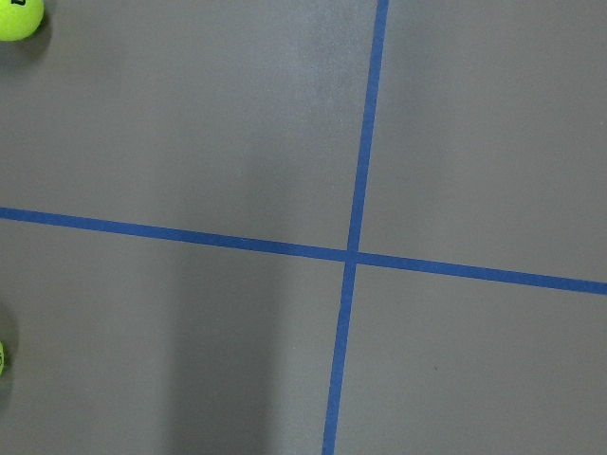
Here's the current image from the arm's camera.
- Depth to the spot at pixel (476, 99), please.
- It's 38.6 cm away.
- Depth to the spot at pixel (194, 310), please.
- It's 37.8 cm away.
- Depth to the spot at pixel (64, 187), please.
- It's 38.9 cm away.
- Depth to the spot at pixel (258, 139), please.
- It's 38.8 cm away.
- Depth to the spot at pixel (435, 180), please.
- It's 38.2 cm away.
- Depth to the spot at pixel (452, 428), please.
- It's 36.5 cm away.
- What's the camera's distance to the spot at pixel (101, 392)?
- It's roughly 37.4 cm from the lens.
